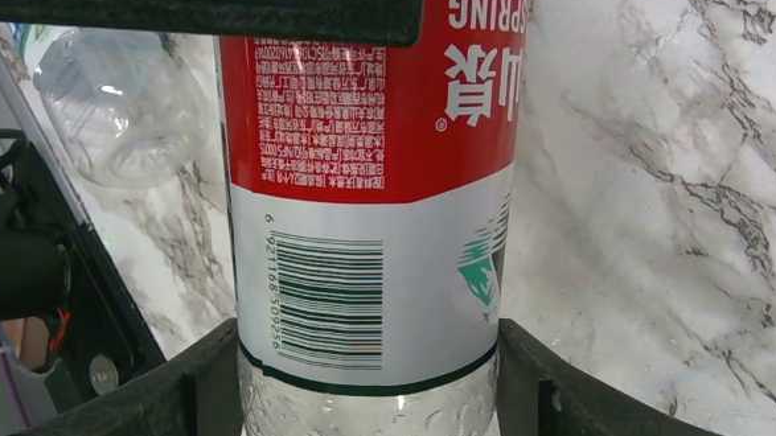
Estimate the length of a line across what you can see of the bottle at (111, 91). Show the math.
Physical size: about 7.4 cm
Edge pixels: (51, 119), (175, 62)
Size in pixels = sqrt((175 - 51)^2 + (119 - 62)^2) = 136 px
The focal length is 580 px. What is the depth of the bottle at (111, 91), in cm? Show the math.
Distance = focal length * physical size / size in pixels = 580 * 7.4 / 136 = 31.6 cm
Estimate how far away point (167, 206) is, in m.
0.361
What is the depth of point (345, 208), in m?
0.100
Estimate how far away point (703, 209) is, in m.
0.219
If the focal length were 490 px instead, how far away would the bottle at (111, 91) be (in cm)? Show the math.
Distance = focal length * physical size / size in pixels = 490 * 7.4 / 136 = 26.7 cm
